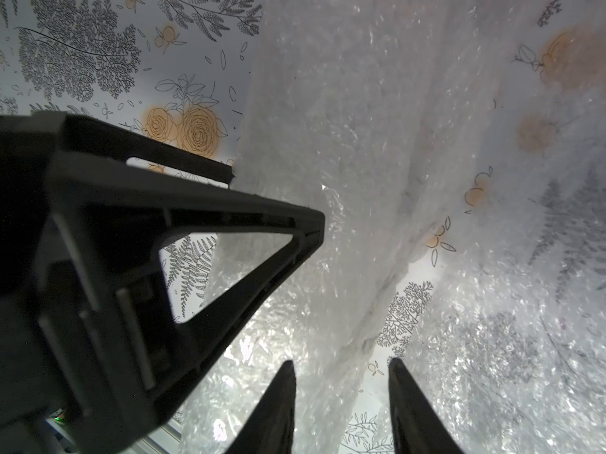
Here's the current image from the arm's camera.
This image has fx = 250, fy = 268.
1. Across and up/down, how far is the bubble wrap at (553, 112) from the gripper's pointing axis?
12.1 centimeters to the right, 7.9 centimeters up
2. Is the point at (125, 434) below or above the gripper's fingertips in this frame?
below
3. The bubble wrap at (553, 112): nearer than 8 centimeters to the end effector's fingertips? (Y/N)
N
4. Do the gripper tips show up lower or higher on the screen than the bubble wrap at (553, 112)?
lower
